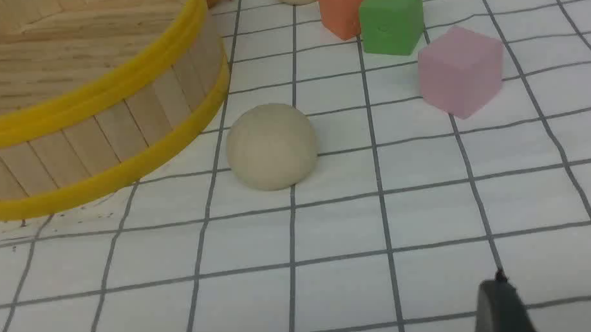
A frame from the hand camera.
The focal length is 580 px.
**Question:** Identify whichever of the spot at [416, 165] and the spot at [226, 11] lies farther from the camera.
**Answer:** The spot at [226, 11].

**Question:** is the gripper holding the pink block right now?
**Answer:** No, it isn't.

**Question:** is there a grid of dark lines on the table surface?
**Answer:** Yes, there is.

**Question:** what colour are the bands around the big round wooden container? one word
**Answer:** Yellow

**Question:** How far away does the basket located at [69, 127] sit from the point where this was shot?
**Answer:** The depth is 0.322 m.

**Question:** how far away is the spot at [9, 26] from the camera in this shot
**Answer:** I'd estimate 0.474 m.

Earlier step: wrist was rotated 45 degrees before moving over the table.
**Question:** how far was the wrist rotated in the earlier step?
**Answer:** The wrist was rotated 45 degrees.

**Question:** I'm trying to figure out if the spot at [5, 38] or the spot at [145, 83] is closer to the camera. Which?
**Answer:** Should be the spot at [145, 83].

